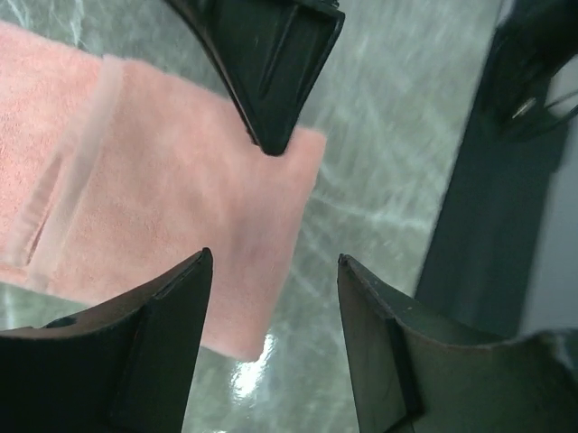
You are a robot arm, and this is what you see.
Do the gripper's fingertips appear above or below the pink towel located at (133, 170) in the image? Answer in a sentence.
In the image, the gripper's fingertips are below the pink towel located at (133, 170).
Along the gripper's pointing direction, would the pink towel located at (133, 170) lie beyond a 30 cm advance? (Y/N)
N
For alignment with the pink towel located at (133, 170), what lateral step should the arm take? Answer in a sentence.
The arm's lateral step to align the jaws with the pink towel located at (133, 170) is 11.5 cm left.
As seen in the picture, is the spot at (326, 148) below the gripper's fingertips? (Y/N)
N.
